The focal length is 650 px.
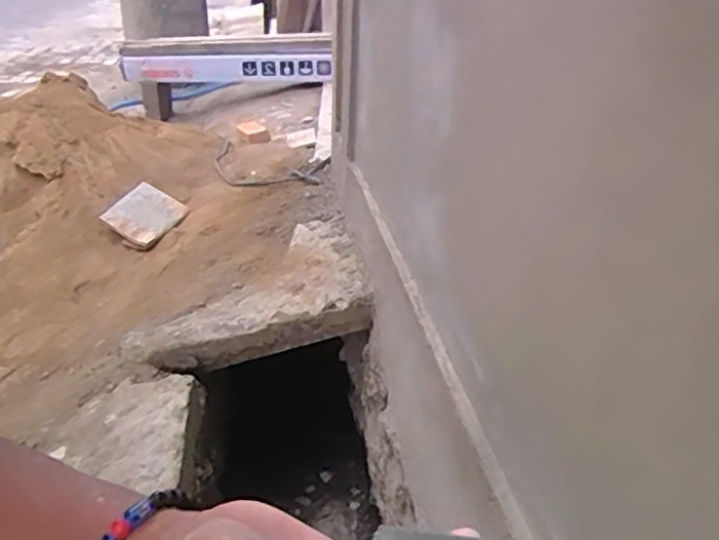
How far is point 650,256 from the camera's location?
379 millimetres

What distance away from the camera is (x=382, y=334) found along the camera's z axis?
42.42 inches

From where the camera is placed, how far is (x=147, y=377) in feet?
3.68

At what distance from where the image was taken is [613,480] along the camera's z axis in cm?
40.7

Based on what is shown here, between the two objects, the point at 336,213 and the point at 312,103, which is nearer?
the point at 336,213

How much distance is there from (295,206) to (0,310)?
66.6 cm

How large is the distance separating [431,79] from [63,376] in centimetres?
83.1

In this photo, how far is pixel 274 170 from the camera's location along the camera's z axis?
1732 mm

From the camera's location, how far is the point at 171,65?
8.471ft

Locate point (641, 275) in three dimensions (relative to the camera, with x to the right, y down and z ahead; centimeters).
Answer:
(16.8, 0.3, 38.8)

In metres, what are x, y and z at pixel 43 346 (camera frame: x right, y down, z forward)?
(-0.607, 0.147, 1.250)

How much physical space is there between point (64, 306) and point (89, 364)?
7.32 inches

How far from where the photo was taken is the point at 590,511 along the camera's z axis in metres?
0.43

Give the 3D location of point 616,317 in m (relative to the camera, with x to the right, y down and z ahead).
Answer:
(0.165, 0.031, 0.417)

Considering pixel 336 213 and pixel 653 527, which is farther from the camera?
pixel 336 213

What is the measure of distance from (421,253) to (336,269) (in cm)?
43.1

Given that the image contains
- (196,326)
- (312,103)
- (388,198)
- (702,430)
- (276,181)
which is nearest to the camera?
(702,430)

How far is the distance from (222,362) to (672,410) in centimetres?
91.5

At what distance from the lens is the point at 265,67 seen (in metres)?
2.63

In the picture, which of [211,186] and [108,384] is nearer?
[108,384]

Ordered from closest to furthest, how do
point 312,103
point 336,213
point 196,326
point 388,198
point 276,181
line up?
point 388,198 → point 196,326 → point 336,213 → point 276,181 → point 312,103

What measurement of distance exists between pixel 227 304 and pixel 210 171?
537 mm

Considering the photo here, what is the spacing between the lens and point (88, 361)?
1193 millimetres
